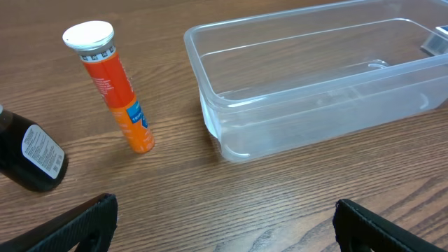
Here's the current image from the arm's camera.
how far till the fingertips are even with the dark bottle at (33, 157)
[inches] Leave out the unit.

3.9

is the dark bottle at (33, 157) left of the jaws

yes

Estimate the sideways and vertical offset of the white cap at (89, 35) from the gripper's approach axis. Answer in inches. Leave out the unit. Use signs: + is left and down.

(+3.8, -2.4)

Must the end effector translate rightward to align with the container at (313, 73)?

yes

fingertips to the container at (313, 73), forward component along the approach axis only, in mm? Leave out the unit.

274

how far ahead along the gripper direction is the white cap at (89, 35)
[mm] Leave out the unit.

101

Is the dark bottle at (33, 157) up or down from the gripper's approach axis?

down

